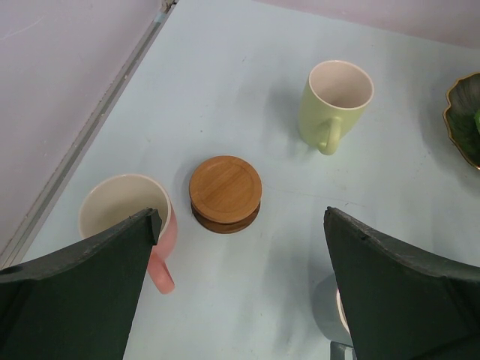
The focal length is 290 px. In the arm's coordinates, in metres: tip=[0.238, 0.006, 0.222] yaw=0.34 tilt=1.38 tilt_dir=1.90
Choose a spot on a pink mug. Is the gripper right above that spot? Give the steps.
Pink mug: at (122, 195)
Going straight down, the gripper lands at: (232, 286)
Error right in the image ≈ -0.115 m
Error up in the image ≈ 0.075 m
Image right, in the arm's axes = (cos(yaw), sin(yaw)) = (cos(0.34), sin(0.34)) = (0.943, 0.333)
Image up, in the arm's axes = (-sin(yaw), cos(yaw)) = (-0.333, 0.943)
Move = error right × image right + error up × image up = -0.115 × (0.943, 0.333) + 0.075 × (-0.333, 0.943) = (-0.133, 0.032) m
Target = tip + move = (0.238, 0.006) + (-0.133, 0.032) = (0.105, 0.038) m
Length of the move = √((-0.133)² + 0.032²) = 0.137 m
Lined up (within 0.02 m)? 0.137 ≥ 0.02, so no
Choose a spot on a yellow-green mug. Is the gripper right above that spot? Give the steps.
Yellow-green mug: at (339, 88)
Going straight down, the gripper lands at: (232, 286)
Error right in the image ≈ 0.139 m
Error up in the image ≈ 0.243 m
Image right, in the arm's axes = (cos(yaw), sin(yaw)) = (cos(0.34), sin(0.34)) = (0.943, 0.333)
Image up, in the arm's axes = (-sin(yaw), cos(yaw)) = (-0.333, 0.943)
Move = error right × image right + error up × image up = 0.139 × (0.943, 0.333) + 0.243 × (-0.333, 0.943) = (0.050, 0.275) m
Target = tip + move = (0.238, 0.006) + (0.050, 0.275) = (0.288, 0.281) m
Length of the move = √(0.050² + 0.275²) = 0.280 m
Lined up (within 0.02 m)? 0.280 ≥ 0.02, so no
